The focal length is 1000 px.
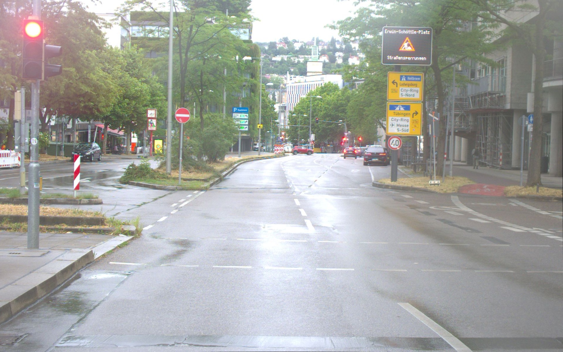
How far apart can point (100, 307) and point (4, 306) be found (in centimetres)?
123

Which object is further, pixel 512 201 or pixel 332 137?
pixel 332 137

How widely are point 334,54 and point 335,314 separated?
33.5 m

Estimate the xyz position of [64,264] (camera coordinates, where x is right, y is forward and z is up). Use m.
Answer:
(-2.62, 12.22, -1.11)

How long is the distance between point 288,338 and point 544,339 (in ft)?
7.13

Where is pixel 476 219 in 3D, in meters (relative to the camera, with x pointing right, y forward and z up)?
(4.88, 24.91, -1.16)

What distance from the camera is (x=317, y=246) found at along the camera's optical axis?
55.0 feet

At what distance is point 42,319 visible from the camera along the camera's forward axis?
939 centimetres

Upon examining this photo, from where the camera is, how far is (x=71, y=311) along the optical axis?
978 cm

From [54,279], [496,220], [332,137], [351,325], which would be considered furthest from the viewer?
[332,137]

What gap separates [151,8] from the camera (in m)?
47.6

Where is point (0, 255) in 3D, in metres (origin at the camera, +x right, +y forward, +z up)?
(-3.55, 12.78, -1.05)

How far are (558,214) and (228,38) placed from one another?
2593 cm

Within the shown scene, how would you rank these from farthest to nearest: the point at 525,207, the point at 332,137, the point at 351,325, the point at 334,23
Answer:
the point at 334,23 > the point at 332,137 > the point at 525,207 > the point at 351,325

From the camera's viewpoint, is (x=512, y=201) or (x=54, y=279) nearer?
(x=54, y=279)

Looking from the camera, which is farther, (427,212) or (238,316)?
(427,212)

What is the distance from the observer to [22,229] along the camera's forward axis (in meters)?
17.6

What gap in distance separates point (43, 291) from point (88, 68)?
211ft

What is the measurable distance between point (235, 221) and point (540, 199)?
15.7 metres

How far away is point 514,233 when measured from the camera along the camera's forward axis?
68.0ft

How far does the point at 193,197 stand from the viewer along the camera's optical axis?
107 ft

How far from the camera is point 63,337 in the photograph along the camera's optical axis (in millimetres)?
8501

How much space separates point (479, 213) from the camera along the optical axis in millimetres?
27447
